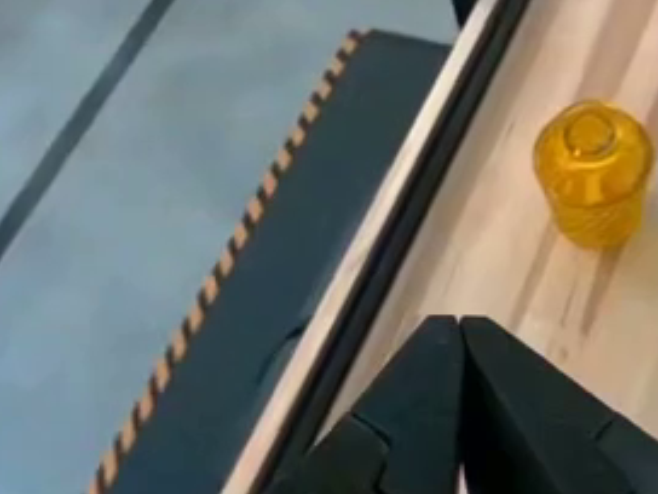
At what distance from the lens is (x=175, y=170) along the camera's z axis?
184.7 centimetres

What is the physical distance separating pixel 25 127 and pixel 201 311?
824mm

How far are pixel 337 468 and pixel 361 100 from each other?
1.704 m

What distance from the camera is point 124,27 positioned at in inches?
84.16

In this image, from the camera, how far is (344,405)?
531mm

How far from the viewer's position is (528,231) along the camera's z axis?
543 millimetres

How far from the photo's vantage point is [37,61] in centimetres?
218.9

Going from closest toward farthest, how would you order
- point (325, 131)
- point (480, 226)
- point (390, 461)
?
point (390, 461), point (480, 226), point (325, 131)

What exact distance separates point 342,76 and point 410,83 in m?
0.167

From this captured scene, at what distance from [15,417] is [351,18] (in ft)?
3.814

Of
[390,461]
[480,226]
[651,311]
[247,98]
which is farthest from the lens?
[247,98]

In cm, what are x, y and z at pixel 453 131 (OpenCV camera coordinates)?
(9.6, -8.8, 59.0)

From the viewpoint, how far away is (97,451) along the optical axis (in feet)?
5.217

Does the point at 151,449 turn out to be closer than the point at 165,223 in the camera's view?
Yes

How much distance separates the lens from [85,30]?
86.00 inches

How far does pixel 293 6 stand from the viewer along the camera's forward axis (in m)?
1.967

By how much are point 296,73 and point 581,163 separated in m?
1.470

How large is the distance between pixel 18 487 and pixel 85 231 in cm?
56.6

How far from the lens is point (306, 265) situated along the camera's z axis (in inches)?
62.81

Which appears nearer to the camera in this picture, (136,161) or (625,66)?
(625,66)

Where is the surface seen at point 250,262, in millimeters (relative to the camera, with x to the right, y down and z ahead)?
(-158, 31, 1642)

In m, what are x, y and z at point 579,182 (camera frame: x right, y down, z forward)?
(0.149, -0.038, 0.454)

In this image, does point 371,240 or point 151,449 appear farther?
point 151,449
